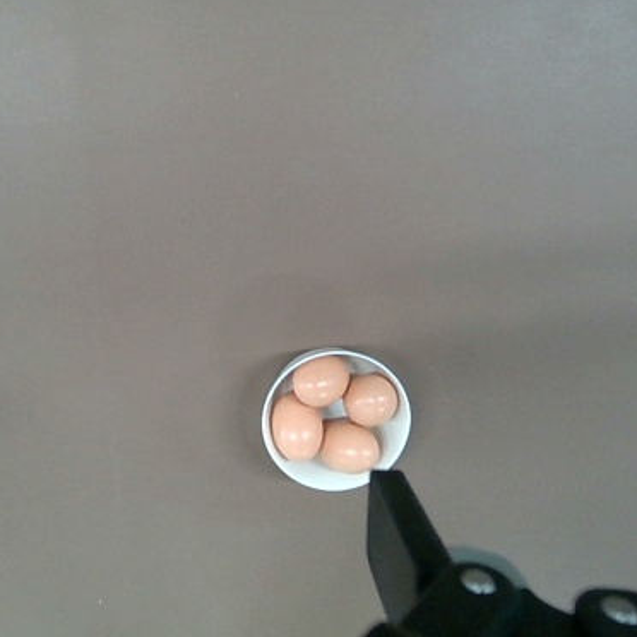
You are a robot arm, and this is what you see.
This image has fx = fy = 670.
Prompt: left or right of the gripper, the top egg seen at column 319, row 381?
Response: right

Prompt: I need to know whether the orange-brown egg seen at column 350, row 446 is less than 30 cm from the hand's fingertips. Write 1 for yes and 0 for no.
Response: 0

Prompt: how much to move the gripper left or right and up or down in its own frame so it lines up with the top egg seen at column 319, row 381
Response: right by 8.9 cm, then down by 8.8 cm

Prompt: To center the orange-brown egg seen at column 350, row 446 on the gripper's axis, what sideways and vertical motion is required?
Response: right by 11.4 cm, then down by 14.2 cm

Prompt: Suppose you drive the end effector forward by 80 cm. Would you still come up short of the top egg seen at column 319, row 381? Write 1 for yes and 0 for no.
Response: 0

